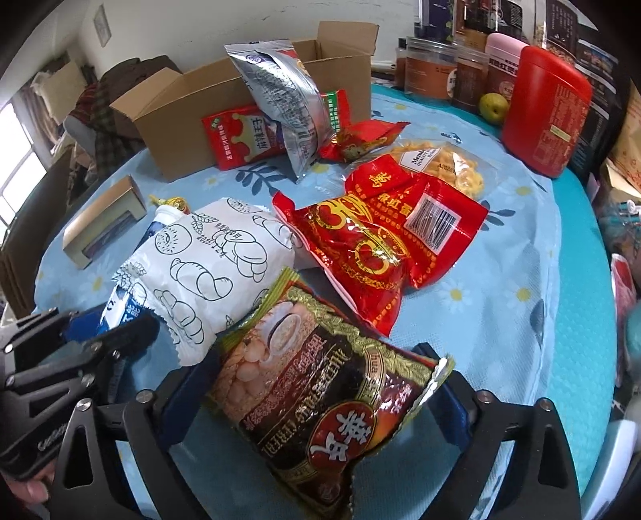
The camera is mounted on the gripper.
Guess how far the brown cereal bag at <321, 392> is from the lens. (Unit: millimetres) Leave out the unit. 76
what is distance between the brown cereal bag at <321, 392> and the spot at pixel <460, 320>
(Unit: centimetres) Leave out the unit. 8.7
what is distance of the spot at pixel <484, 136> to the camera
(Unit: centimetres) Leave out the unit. 21.9
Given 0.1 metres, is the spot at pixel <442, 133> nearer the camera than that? No
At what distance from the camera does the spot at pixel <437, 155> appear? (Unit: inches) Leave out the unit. 5.2
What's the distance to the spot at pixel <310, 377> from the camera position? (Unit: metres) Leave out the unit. 0.080
